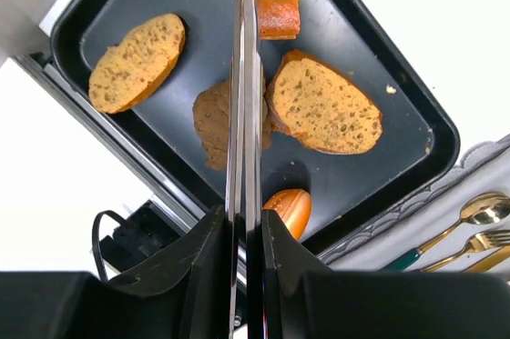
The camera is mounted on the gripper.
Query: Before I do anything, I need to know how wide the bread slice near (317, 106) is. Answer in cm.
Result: ~7.0 cm
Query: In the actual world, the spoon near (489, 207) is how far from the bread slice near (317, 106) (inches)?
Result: ~7.8 in
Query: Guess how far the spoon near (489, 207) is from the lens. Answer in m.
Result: ~0.348 m
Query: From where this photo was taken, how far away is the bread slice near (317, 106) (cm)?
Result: ~32.1 cm
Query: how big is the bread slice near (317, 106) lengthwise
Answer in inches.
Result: ~4.3 in
